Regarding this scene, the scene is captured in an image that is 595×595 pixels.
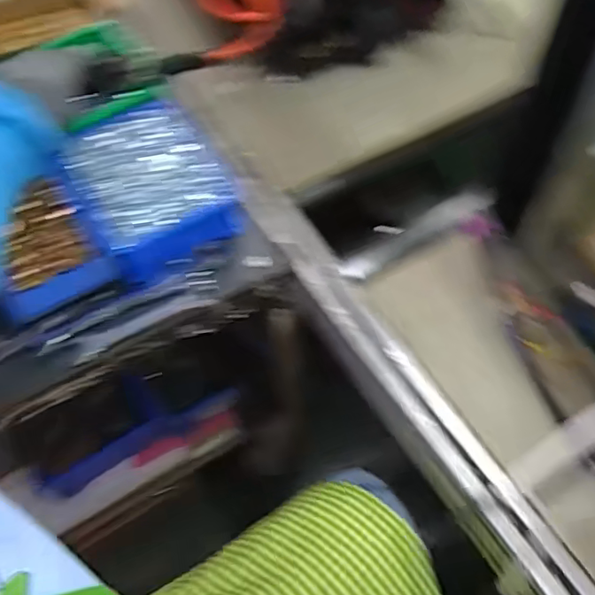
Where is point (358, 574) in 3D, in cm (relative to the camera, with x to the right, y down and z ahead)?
(6.0, 27.3, 56.8)

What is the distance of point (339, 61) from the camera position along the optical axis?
0.857 meters

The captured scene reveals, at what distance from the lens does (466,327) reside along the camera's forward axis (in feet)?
2.066

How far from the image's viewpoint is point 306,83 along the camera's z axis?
86.4 centimetres

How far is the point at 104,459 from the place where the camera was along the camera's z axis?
0.949 m

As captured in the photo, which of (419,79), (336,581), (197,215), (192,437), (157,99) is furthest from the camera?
(192,437)

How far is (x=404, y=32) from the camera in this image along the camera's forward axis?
2.911ft

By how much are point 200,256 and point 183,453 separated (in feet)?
1.425

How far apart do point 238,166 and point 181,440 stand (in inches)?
19.05

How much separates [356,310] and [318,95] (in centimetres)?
40.9

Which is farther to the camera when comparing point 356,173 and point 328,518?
point 356,173

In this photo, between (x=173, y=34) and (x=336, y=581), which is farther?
(x=173, y=34)

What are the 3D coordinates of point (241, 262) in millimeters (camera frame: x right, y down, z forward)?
(-64, -40, 653)

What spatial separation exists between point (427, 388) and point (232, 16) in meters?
0.522

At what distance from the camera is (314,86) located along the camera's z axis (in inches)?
34.29

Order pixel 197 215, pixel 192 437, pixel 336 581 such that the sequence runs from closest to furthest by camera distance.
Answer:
pixel 336 581
pixel 197 215
pixel 192 437

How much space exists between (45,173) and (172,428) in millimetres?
494

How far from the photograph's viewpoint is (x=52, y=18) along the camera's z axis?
924 mm

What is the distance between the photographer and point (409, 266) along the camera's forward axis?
653 millimetres

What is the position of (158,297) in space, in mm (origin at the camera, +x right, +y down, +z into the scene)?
(-153, 0, 633)

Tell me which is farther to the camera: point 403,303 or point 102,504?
point 102,504

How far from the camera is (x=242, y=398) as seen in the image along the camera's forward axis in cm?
101.6

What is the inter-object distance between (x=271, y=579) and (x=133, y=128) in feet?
1.723
